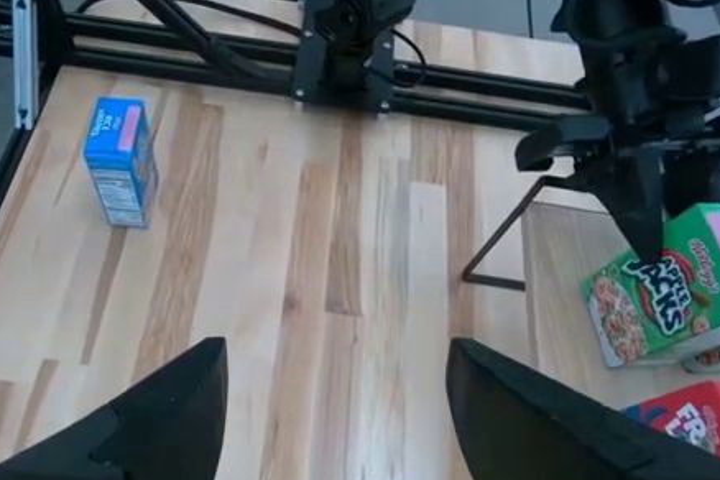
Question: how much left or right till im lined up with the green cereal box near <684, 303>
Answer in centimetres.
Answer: Roughly 23.5 cm to the right for the green cereal box near <684, 303>.

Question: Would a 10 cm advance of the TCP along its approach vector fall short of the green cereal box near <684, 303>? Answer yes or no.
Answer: yes

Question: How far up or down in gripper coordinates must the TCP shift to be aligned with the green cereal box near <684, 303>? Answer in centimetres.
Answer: The TCP, moving up or down in the gripper's frame to center on the green cereal box near <684, 303>, needs to go 7.7 cm down.

